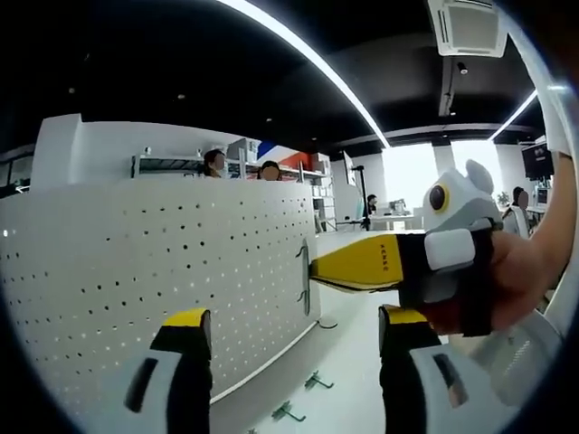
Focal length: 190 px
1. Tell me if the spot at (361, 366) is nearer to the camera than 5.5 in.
Nope
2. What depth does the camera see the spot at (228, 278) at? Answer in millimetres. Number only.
268
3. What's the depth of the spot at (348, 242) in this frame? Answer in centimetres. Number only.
146.7
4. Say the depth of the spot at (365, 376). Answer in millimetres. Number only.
248
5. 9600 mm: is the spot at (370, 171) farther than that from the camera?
Nope
